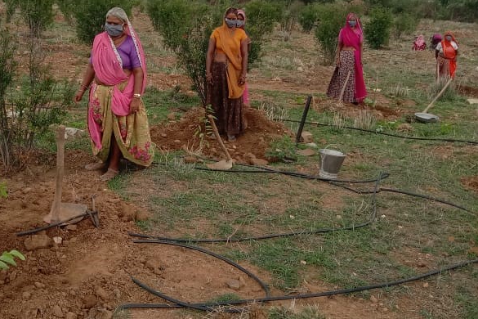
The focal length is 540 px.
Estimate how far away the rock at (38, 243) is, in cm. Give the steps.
Opposite edges: (23, 244), (50, 239)
True span ≈ 17.4 cm
Span in the image = sqrt((50 - 23)^2 + (244 - 239)^2) = 27 px
Depth = focal length * true span / span in the image = 540 * 17.4 / 27 = 348.0 cm
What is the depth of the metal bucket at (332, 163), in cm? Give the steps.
Opposite edges: (332, 149), (332, 179)
True span ≈ 28.8 cm
Span in the image = 179 - 149 = 30 px
Depth = focal length * true span / span in the image = 540 * 28.8 / 30 = 518.4 cm
